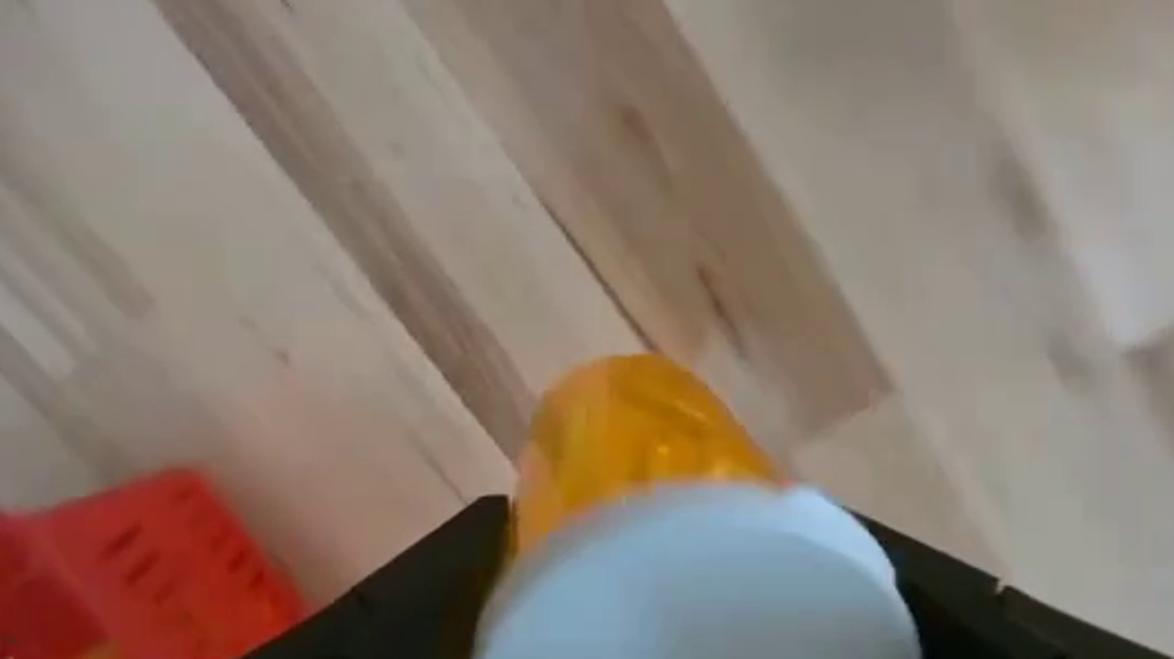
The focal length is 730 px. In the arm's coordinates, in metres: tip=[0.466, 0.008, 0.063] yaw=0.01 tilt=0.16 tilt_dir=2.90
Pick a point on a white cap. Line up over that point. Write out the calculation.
White cap: pixel (700, 653)
Where the gripper would land: (665, 524)
Gap right in the image ~ 0.006 m
Gap up in the image ~ 0.008 m, after correcting for the viewing angle (in raw pixels, the point is below the landing spot)
Image right, in the arm's axes = (cos(yaw), sin(yaw)) = (cos(0.01), sin(0.01)) = (1.000, 0.010)
Image up, in the arm's axes = (-sin(yaw), cos(yaw)) = (-0.010, 1.000)
Move = gap right * image right + gap up * image up = 0.006 * (1.000, 0.010) + 0.008 * (-0.010, 1.000) = (0.006, 0.008) m
Target = tip + move = (0.466, 0.008) + (0.006, 0.008) = (0.472, 0.016) m
Distance to move = sqrt(0.006**2 + 0.008**2) = 0.010 m
Lined up before the move (within 0.02 m)? 0.010 < 0.02, so yes
